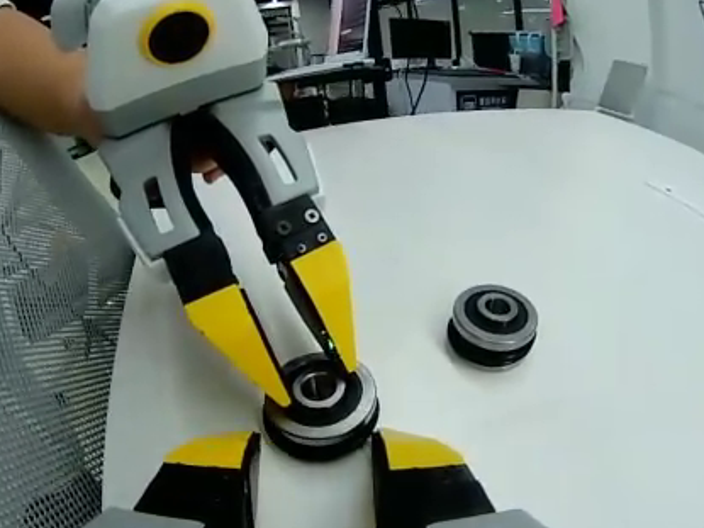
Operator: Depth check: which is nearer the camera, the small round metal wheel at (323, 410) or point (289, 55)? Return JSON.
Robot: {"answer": "small round metal wheel at (323, 410)"}
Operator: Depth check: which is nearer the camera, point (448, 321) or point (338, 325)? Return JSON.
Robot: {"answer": "point (338, 325)"}
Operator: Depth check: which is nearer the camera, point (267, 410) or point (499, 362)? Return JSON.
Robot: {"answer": "point (267, 410)"}
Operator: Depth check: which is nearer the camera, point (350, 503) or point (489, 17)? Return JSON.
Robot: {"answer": "point (350, 503)"}
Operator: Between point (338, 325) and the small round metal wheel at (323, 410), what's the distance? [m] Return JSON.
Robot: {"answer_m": 0.032}
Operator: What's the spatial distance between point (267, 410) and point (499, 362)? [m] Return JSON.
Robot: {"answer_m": 0.101}
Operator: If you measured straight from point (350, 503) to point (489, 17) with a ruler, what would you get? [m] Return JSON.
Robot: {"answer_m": 4.240}
